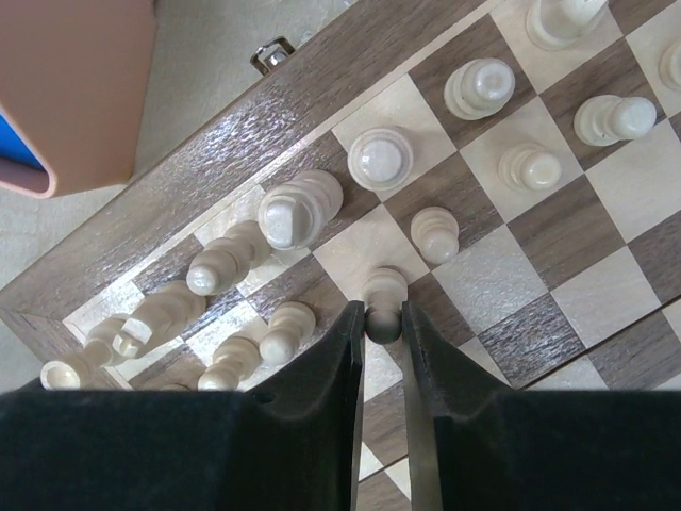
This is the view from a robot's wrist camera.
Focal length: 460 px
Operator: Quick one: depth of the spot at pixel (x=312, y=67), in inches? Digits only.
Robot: 5.9
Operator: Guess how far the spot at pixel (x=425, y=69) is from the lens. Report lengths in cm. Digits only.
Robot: 14.5
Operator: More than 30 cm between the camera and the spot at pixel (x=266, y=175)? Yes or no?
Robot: No.
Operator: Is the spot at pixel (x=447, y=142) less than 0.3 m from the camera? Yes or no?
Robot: Yes.
